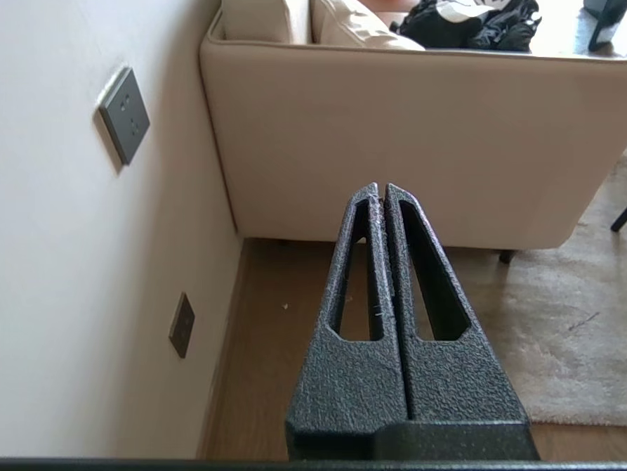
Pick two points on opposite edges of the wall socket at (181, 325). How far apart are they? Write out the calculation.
Physical size ≈ 8.6 cm
Edges: (176, 350), (188, 300)
Apparent size = √((188 − 176)² + (350 − 300)²) = 51 px
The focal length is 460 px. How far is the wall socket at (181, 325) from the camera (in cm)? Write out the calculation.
Distance from the camera = focal length × physical size / apparent size = 460 × 8.6 / 51 = 77.6 cm
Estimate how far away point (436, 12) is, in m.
1.15
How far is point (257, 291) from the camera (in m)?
1.25
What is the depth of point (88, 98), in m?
0.45
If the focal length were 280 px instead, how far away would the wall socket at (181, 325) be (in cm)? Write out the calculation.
Distance from the camera = focal length × physical size / apparent size = 280 × 8.6 / 51 = 47.2 cm
